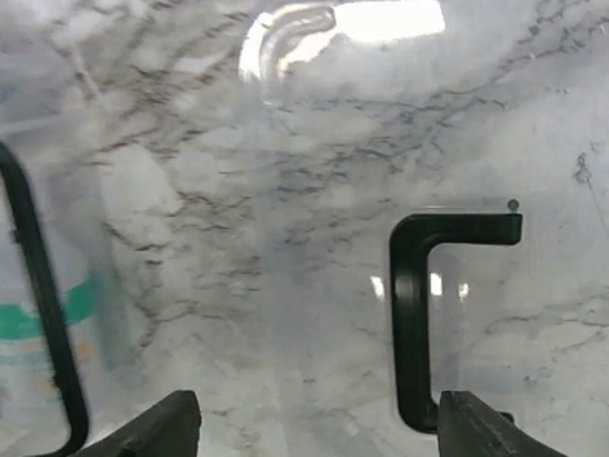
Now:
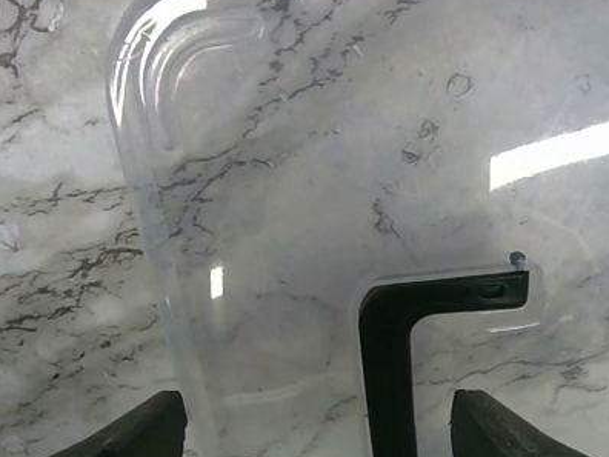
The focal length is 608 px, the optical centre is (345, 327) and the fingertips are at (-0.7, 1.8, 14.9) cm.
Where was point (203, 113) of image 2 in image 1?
[468, 56]
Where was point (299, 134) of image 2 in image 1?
[535, 88]
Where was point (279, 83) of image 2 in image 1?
[532, 44]
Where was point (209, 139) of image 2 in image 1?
[465, 78]
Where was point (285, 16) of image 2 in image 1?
out of view
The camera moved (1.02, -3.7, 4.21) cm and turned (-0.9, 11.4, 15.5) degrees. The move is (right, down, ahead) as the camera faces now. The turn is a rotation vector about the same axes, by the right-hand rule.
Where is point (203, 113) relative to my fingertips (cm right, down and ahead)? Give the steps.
In image 1: (468, 56)
Lens distortion: small
Without the rotation = (468, 56) rotated by (0.9, -11.4, -15.5) degrees = (270, 40)
Shift in y = 40 - 113 = -73 px
Pixels from centre = 40 - 327 = -287 px
Depth = (focal length * move down - pixels from centre * move ahead) / shift = (608 * (-3.7) - (-287) * 4.21) / (-73) = (-2249.6 - (-1208.27)) / (-73) = -1041.33 / (-73) = 14.3 cm
Right of the camera = (x - centre x) * depth / focal length = (203 - 345) * 14.3 / 608 = -3.3 cm
Down from the camera = (y - centre y) * depth / focal length = (113 - 327) * 14.3 / 608 = -5.0 cm
From the fingertips = (right, down, depth) - fingertips = (-3.3, -5.0, 14.3) - (-0.7, 1.8, 14.9) = (-2.6, -6.8, -0.6) cm
Is that point where the fingertips would close? no
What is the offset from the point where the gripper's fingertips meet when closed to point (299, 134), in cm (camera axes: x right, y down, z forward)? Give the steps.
In image 1: (535, 88)
Lens distortion: small
Without the rotation = (535, 88) rotated by (0.9, -11.4, -15.5) degrees = (341, 59)
Shift in y = 59 - 134 = -75 px
Pixels from centre = 59 - 327 = -268 px
Depth = (focal length * move down - pixels from centre * move ahead) / shift = (608 * (-3.7) - (-268) * 4.21) / (-75) = (-2249.6 - (-1128.28)) / (-75) = -1121.32 / (-75) = 15.0 cm
Right of the camera = (x - centre x) * depth / focal length = (299 - 345) * 15.0 / 608 = -1.1 cm
Down from the camera = (y - centre y) * depth / focal length = (134 - 327) * 15.0 / 608 = -4.8 cm
From the fingertips = (right, down, depth) - fingertips = (-1.1, -4.8, 15.0) - (-0.7, 1.8, 14.9) = (-0.4, -6.6, 0.1) cm
Is that point where the fingertips would close? no
